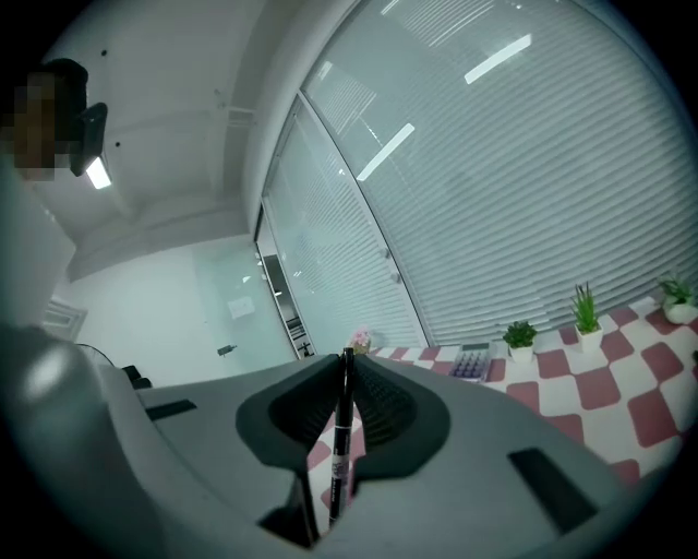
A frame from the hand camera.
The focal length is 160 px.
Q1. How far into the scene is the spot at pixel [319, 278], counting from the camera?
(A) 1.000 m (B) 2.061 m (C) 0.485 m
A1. A

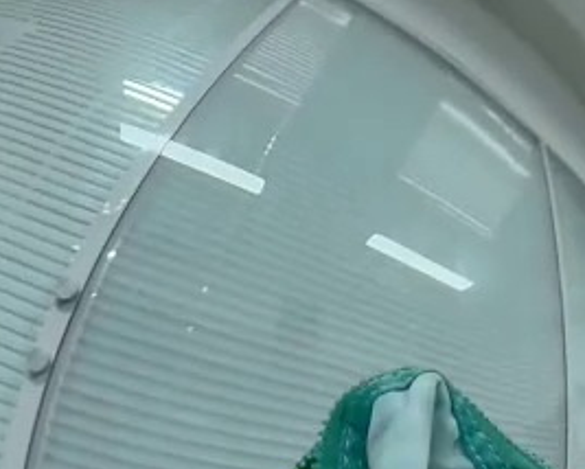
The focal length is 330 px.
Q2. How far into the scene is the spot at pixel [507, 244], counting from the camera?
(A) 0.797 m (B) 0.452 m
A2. A

